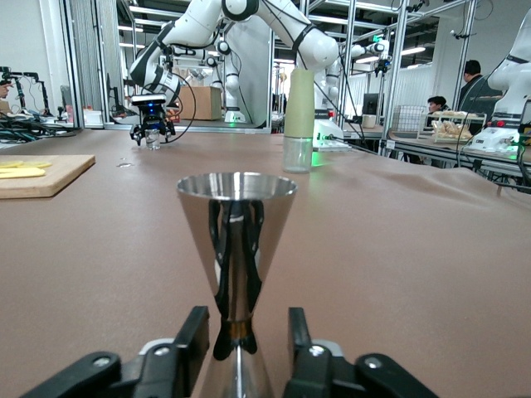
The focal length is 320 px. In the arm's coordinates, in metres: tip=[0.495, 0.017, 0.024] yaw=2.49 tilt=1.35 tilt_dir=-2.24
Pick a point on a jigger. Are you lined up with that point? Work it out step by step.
Jigger: pixel (236, 211)
Going straight down, the gripper lands at: (248, 323)
Offset right in the picture: about -0.002 m
Offset up in the picture: about -0.037 m (as if seen from straight overhead; perspective puts the point's pixel above the landing spot)
Picture right, in the arm's axes = (cos(yaw), sin(yaw)) = (cos(2.49), sin(2.49)) = (-0.795, 0.606)
Picture up, in the arm's axes = (-sin(yaw), cos(yaw)) = (-0.606, -0.795)
Move = offset right * picture right + offset up * picture up = -0.002 * (-0.795, 0.606) + (-0.037) * (-0.606, -0.795) = (0.024, 0.028) m
Target = tip + move = (0.495, 0.017) + (0.024, 0.028) = (0.519, 0.045) m
Length of the move = sqrt(0.024^2 + 0.028^2) = 0.037 m
Lined up (within 0.02 m)? 0.037 >= 0.02, so no
